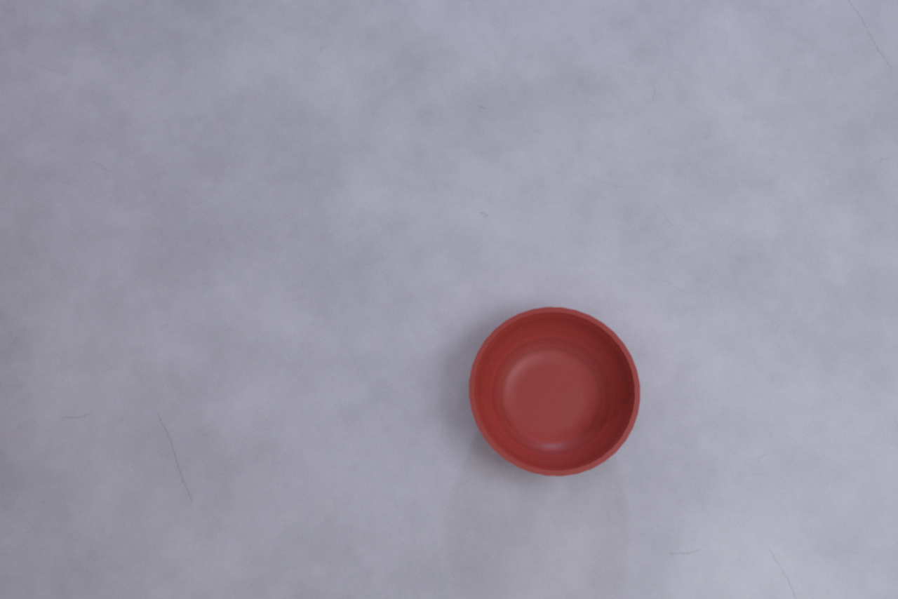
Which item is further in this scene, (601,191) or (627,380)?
(601,191)

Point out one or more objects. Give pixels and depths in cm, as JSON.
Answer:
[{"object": "bowl", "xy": [554, 391], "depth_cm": 60.4}]

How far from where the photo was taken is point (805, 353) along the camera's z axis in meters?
0.614

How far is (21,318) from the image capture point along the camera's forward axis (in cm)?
62.0

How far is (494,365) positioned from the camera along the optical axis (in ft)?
1.961

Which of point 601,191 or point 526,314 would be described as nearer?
point 526,314

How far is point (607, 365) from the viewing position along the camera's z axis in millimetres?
598

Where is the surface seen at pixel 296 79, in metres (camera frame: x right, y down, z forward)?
(-0.095, -0.138, 0.660)

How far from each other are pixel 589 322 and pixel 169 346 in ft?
0.798

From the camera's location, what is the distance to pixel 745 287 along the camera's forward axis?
624mm

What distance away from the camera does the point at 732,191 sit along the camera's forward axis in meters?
0.640

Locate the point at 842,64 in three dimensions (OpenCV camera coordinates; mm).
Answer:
(247, -147, 662)

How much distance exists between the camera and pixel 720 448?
0.600 metres

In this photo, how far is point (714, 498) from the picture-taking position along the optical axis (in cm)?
59.2

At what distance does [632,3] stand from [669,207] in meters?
0.139

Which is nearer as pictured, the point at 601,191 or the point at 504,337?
the point at 504,337

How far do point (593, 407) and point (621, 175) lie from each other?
14.5 cm

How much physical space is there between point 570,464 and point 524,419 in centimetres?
4.0
